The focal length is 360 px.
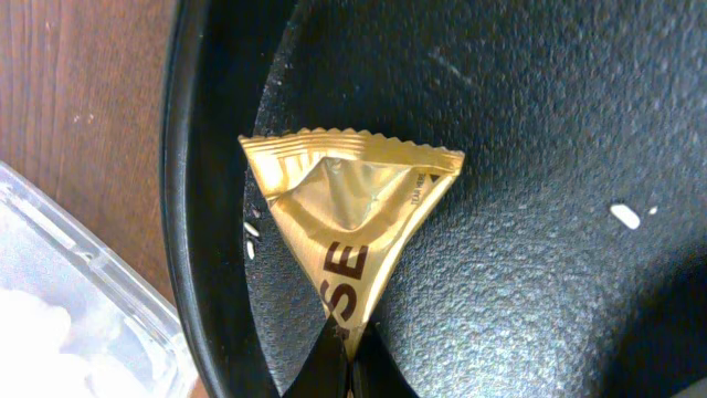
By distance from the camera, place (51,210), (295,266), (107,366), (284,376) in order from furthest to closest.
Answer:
(107,366), (51,210), (284,376), (295,266)

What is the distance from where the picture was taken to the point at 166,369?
177 mm

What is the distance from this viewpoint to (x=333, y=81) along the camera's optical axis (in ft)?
0.308

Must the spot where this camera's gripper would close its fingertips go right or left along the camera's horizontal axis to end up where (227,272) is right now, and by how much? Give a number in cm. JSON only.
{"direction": "left", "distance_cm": 4.3}

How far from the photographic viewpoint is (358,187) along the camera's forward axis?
87 mm

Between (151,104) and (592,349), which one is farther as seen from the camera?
(151,104)

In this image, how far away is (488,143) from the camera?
0.277ft

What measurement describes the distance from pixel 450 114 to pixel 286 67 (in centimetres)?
4.5

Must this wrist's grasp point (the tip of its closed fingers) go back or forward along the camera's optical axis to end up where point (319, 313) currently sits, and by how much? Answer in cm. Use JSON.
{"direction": "forward", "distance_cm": 3.4}

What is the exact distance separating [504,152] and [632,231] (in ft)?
0.108

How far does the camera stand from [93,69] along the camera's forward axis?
13.3 centimetres

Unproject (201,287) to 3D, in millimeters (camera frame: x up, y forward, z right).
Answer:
(-29, 119, -51)

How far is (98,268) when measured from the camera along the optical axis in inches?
6.68

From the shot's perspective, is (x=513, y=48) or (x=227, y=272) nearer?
(x=513, y=48)

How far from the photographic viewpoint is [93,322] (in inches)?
7.14

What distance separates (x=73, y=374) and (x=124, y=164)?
0.481 feet

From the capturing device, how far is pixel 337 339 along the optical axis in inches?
2.92

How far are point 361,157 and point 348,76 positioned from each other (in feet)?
0.072

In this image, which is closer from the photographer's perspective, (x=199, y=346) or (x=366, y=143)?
(x=366, y=143)

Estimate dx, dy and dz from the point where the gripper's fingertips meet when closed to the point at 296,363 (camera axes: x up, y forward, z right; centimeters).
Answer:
(-3.1, 4.8, -2.2)

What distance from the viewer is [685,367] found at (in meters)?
0.086

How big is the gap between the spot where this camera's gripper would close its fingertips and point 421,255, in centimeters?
2.8

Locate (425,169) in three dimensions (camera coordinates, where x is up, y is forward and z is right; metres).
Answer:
(0.007, 0.086, 0.017)

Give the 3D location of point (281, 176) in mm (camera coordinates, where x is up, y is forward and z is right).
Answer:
(6, 94, -19)

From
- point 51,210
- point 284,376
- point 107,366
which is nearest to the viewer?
point 284,376

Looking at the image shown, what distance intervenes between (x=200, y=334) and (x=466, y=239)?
3.75 inches
